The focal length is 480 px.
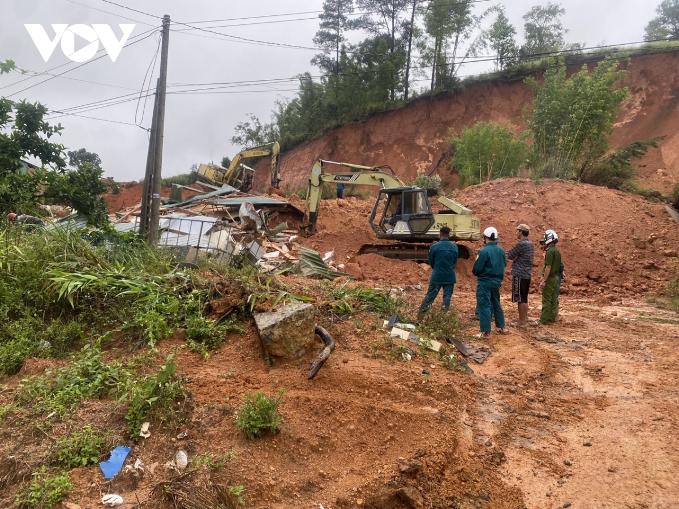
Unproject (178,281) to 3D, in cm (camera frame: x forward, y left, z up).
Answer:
(579, 196, -32)

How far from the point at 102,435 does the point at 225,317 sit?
6.85 feet

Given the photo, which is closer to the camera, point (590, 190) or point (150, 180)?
point (150, 180)

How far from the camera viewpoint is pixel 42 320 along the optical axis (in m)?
5.04

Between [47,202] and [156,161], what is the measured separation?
453 centimetres

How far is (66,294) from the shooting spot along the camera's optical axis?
17.2 feet

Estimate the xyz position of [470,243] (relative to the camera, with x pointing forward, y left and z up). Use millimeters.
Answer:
(14219, -3919, 322)

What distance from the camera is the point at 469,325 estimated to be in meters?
7.37

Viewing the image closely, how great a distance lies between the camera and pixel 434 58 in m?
31.2

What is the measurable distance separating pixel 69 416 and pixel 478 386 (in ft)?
12.4

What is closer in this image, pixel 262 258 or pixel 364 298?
pixel 364 298

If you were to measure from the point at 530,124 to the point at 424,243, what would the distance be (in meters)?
12.4

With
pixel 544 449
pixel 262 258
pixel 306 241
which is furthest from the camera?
pixel 306 241

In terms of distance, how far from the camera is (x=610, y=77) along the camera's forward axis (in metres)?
19.3

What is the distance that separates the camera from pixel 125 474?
307 cm

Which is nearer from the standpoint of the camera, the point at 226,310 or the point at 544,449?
the point at 544,449

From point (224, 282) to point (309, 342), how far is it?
1.49m

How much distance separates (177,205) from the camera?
56.3ft

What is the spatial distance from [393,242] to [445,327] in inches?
313

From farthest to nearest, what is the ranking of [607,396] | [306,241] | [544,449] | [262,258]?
[306,241] > [262,258] > [607,396] > [544,449]

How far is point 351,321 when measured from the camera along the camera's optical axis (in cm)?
581

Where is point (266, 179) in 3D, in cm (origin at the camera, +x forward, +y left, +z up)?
(3597, 550, 565)

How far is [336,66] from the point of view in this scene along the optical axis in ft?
115
